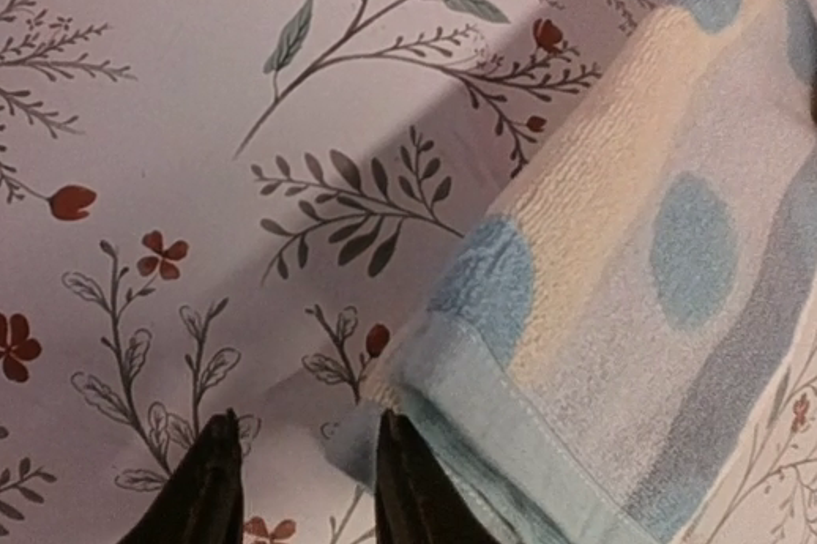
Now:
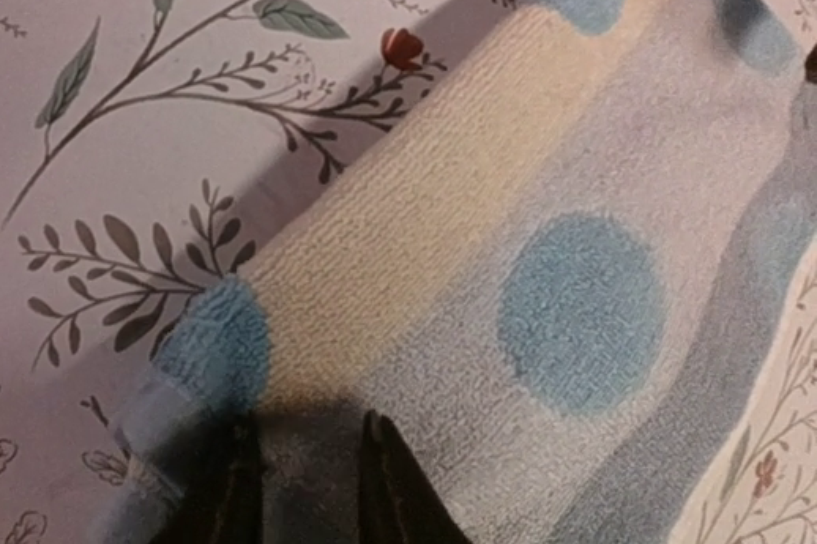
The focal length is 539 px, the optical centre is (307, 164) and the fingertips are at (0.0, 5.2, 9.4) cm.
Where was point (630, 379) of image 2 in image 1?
[712, 304]
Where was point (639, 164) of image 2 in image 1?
[721, 139]
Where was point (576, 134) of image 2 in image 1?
[691, 111]
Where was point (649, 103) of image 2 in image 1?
[729, 91]
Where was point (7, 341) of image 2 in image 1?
[237, 257]
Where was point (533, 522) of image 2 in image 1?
[658, 423]
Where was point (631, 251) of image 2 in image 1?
[715, 205]
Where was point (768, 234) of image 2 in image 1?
[805, 204]
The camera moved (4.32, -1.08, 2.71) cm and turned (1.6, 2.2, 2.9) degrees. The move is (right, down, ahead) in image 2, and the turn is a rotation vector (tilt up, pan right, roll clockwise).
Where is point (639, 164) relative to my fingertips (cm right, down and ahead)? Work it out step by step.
Match in image 1: (721, 139)
Lens distortion: too large to triangulate
Depth ≈ 11.6 cm
Right of the camera ≈ 8.2 cm
Down from the camera ≈ 0.0 cm
Offset = (right, down, depth) - fingertips = (8.2, 0.0, 11.6) - (0.0, 5.2, 9.4) = (8.2, -5.2, 2.2) cm
Between the fingers? no
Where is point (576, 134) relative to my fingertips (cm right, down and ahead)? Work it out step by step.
Match in image 1: (691, 111)
Lens distortion: too large to triangulate
Depth ≈ 11.5 cm
Right of the camera ≈ 6.3 cm
Down from the camera ≈ -0.7 cm
Offset = (right, down, depth) - fingertips = (6.3, -0.7, 11.5) - (0.0, 5.2, 9.4) = (6.3, -5.9, 2.1) cm
Between the fingers? no
